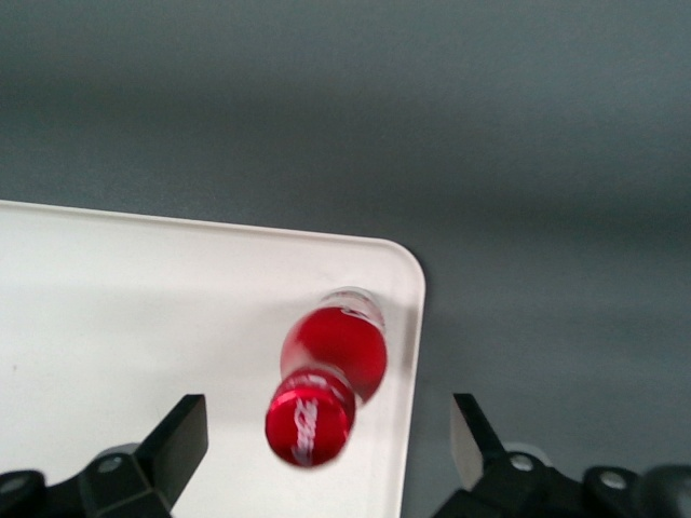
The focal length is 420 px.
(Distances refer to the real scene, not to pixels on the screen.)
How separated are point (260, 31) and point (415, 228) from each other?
0.188m

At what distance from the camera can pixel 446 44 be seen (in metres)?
0.308

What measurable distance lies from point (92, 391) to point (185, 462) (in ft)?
0.839

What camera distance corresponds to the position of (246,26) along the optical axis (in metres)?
0.311

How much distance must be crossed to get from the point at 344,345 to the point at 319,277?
132 millimetres

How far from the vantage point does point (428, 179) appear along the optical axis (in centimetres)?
31.2

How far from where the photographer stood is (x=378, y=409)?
0.317m

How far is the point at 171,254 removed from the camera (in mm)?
317

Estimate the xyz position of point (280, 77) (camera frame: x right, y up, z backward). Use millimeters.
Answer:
(-53, 138, -312)

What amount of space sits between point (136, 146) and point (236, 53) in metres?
0.104

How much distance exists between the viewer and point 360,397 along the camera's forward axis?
0.605 feet

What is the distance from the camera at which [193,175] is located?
31.7 centimetres

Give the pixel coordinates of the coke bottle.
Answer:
[328,377]

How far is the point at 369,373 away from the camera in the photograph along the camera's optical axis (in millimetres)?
190

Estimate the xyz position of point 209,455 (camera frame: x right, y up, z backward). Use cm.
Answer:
(-11.0, -15.3, -32.2)
